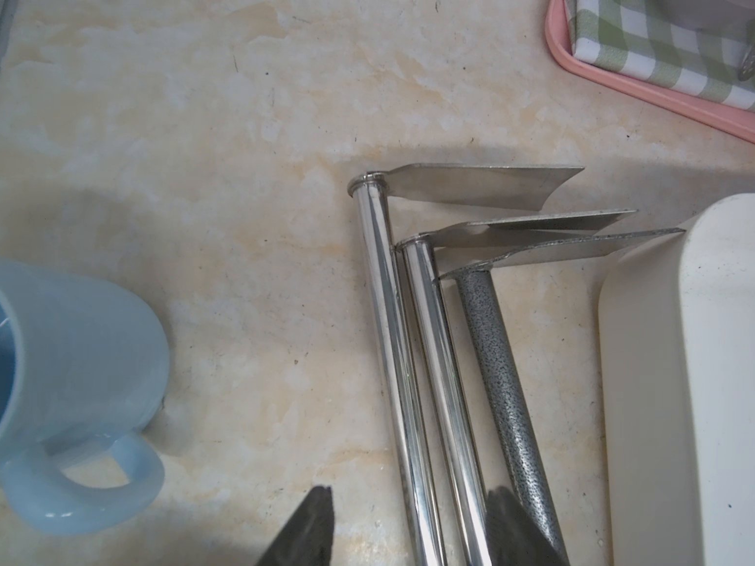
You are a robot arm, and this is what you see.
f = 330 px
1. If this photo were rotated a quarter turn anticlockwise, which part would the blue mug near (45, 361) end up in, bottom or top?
bottom
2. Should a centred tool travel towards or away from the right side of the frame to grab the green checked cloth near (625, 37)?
towards
